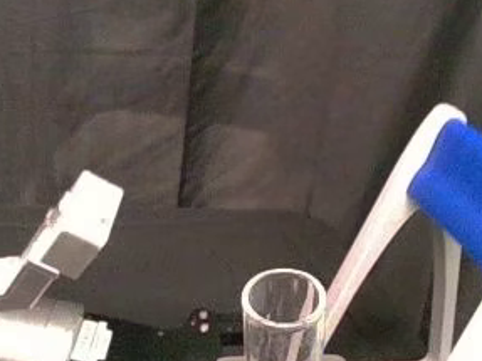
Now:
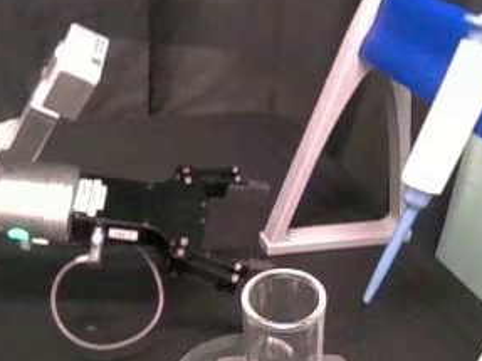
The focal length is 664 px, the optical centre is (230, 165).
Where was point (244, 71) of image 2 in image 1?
[282, 168]
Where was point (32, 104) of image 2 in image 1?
[30, 256]
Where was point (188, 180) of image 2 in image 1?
[204, 327]
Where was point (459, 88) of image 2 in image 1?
out of view
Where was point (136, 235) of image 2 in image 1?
out of view
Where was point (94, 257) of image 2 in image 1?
out of view
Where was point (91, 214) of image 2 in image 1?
out of view
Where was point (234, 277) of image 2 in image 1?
out of view
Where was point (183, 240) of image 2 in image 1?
out of view
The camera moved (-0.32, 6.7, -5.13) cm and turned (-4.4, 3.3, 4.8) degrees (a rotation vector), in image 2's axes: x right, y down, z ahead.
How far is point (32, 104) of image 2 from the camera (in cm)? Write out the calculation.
Same point in image 1: (30, 256)
Lens distortion: small
Without the rotation = (30, 256) rotated by (4.4, -3.3, -4.8) degrees = (-4, 224)
Disparity in y = 224 - 104 = 120 px
Pixels from centre = 224 - 165 = 59 px
Depth = (focal length · move down - pixels from centre · move ahead) / disparity = (664 · 6.7 - 59 · (-5.13)) / 120 = (4448.8 - (-302.67)) / 120 = 4751.47 / 120 = 39.6 cm
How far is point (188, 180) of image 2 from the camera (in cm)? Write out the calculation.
Same point in image 1: (204, 327)
Lens distortion: small
Without the rotation = (204, 327) rotated by (4.4, -3.3, -4.8) degrees = (178, 278)
Disparity in y = 278 - 180 = 98 px
Pixels from centre = 278 - 165 = 113 px
Depth = (focal length · move down - pixels from centre · move ahead) / disparity = (664 · 6.7 - 113 · (-5.13)) / 98 = (4448.8 - (-579.69)) / 98 = 5028.49 / 98 = 51.3 cm
